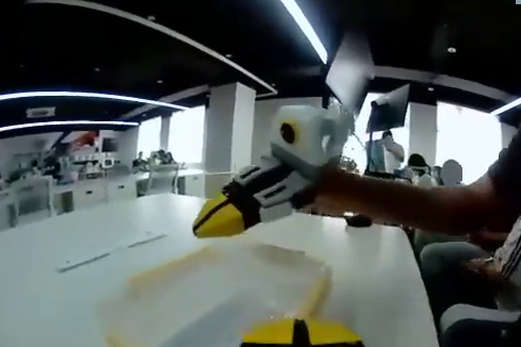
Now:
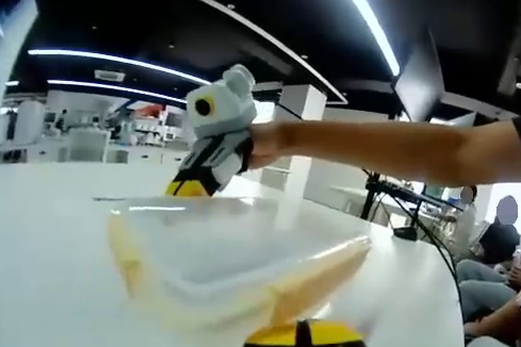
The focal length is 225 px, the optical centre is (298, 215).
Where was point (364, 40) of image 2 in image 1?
[291, 33]
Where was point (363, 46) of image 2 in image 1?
[290, 38]
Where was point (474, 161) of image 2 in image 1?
moved
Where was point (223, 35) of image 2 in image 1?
[148, 49]
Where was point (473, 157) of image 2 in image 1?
moved
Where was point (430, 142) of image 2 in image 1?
moved
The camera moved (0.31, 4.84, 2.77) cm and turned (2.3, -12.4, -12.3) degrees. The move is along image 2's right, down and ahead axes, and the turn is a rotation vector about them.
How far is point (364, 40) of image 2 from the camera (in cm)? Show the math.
Match in image 1: (291, 33)
Lens distortion: too large to triangulate
Depth ≈ 242.0 cm
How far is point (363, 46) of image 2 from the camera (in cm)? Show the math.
Match in image 1: (290, 38)
Lens distortion: too large to triangulate
Depth ≈ 256.6 cm
